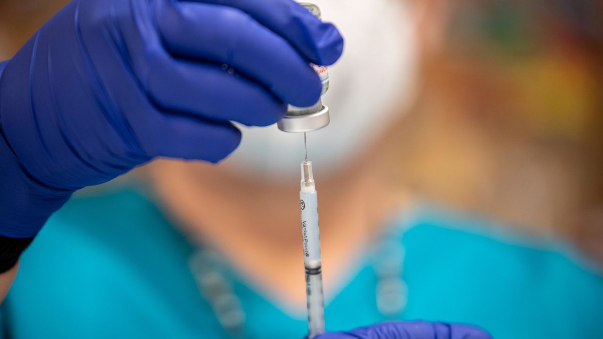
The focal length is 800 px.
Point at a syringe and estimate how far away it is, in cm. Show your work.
Position in the image: (312, 247)
Edges: (305, 133), (318, 334)
Span in the image = √((318 − 305)² + (334 − 133)²) = 201 px
Real span ≈ 8.2 cm
Depth = focal length × real span ÷ span in the image = 800 × 8.2 ÷ 201 = 32.6 cm
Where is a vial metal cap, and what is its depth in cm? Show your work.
Position in the image: (305, 121)
Edges: (277, 125), (329, 116)
Span in the image = √((329 − 277)² + (125 − 116)²) = 53 px
Real span ≈ 1.9 cm
Depth = focal length × real span ÷ span in the image = 800 × 1.9 ÷ 53 = 28.7 cm
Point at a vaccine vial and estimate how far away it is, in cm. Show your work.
Position in the image: (310, 112)
Edges: (303, 131), (319, 8)
Span in the image = √((319 − 303)² + (131 − 8)²) = 124 px
Real span ≈ 4.6 cm
Depth = focal length × real span ÷ span in the image = 800 × 4.6 ÷ 124 = 29.7 cm
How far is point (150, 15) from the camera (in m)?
0.272
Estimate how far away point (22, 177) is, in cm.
30.1
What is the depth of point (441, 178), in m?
0.415
